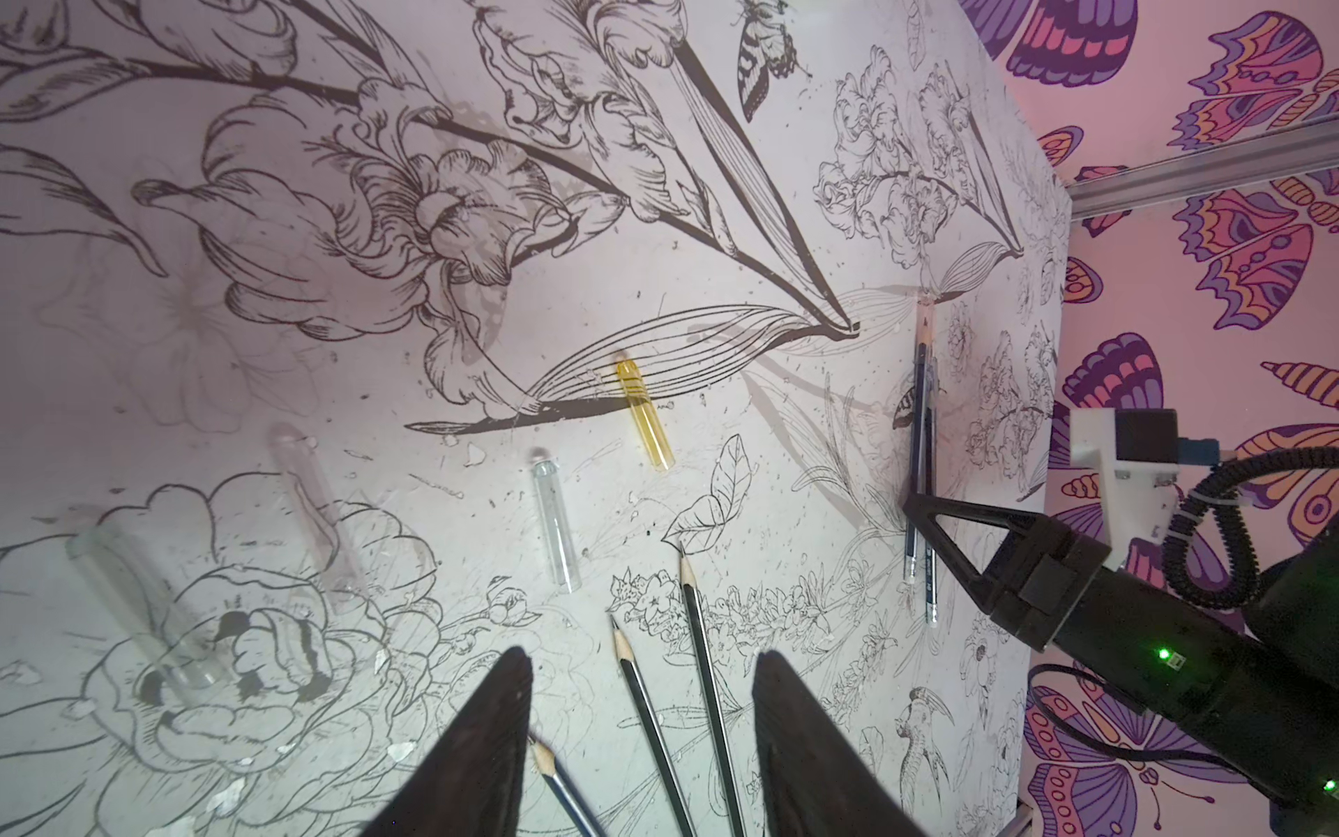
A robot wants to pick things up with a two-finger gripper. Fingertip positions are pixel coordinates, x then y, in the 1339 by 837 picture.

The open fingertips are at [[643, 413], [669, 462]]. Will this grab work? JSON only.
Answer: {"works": false, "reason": "slips"}

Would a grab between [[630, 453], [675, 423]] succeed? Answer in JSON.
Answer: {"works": true}

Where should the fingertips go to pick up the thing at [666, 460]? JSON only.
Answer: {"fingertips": [[630, 446], [681, 425]]}

